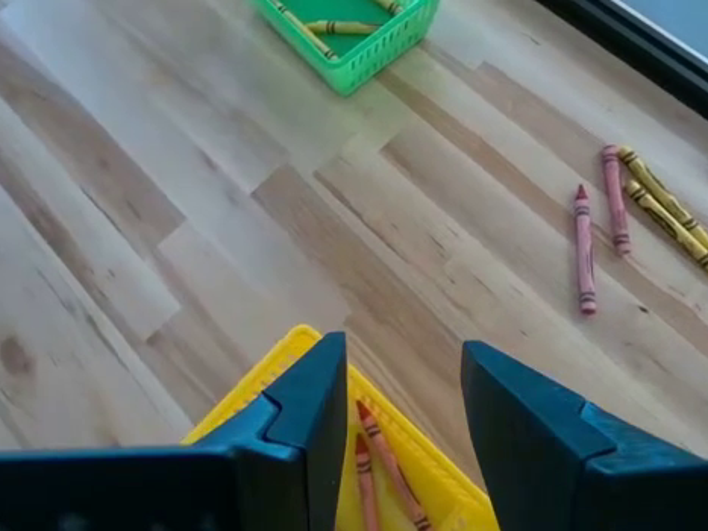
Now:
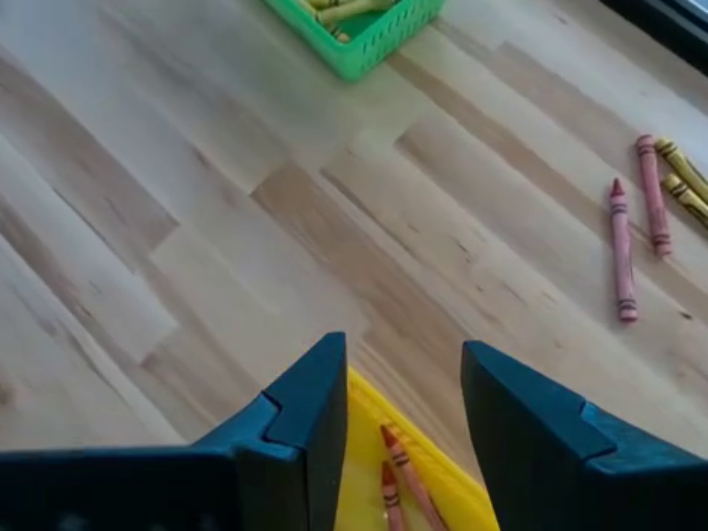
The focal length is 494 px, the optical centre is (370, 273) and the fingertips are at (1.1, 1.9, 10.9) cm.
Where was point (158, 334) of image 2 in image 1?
[163, 315]
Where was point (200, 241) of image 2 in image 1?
[205, 234]
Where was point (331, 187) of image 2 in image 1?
[322, 188]
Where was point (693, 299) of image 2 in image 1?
[650, 294]
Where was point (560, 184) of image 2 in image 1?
[529, 188]
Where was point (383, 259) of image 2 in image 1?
[367, 253]
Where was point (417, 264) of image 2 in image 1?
[397, 259]
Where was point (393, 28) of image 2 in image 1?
[380, 47]
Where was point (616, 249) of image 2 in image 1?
[578, 247]
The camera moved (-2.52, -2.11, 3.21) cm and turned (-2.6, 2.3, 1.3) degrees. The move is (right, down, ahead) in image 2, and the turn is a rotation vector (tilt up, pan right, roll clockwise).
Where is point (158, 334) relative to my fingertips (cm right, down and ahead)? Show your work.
Same point in image 1: (163, 315)
Lens distortion: small
With the camera's turn undone = (163, 315) rotated by (2.6, -2.3, -1.3) degrees = (141, 298)
Parallax in y = 298 - 334 = -36 px
Pixels from centre = 298 - 273 = 25 px
Depth = (focal length · move down - pixels from centre · move ahead) / parallax = (494 · (-2.11) - 25 · 3.21) / (-36) = (-1042.34 - 80.25) / (-36) = -1122.59 / (-36) = 31.2 cm
Right of the camera = (x - centre x) · depth / focal length = (158 - 370) · 31.2 / 494 = -13.4 cm
Down from the camera = (y - centre y) · depth / focal length = (334 - 273) · 31.2 / 494 = 3.9 cm
Offset = (right, down, depth) - fingertips = (-13.4, 3.9, 31.2) - (1.1, 1.9, 10.9) = (-14.5, 2.0, 20.3) cm
Between the fingers? no
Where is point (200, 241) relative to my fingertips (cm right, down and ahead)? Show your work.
Same point in image 1: (205, 234)
Lens distortion: small
With the camera's turn undone = (205, 234) rotated by (2.6, -2.3, -1.3) degrees = (181, 215)
Parallax in y = 215 - 241 = -26 px
Pixels from centre = 215 - 273 = -58 px
Depth = (focal length · move down - pixels from centre · move ahead) / parallax = (494 · (-2.11) - (-58) · 3.21) / (-26) = (-1042.34 - (-186.18)) / (-26) = -856.16 / (-26) = 32.9 cm
Right of the camera = (x - centre x) · depth / focal length = (200 - 370) · 32.9 / 494 = -11.3 cm
Down from the camera = (y - centre y) · depth / focal length = (241 - 273) · 32.9 / 494 = -2.1 cm
Offset = (right, down, depth) - fingertips = (-11.3, -2.1, 32.9) - (1.1, 1.9, 10.9) = (-12.4, -4.0, 22.0) cm
Between the fingers? no
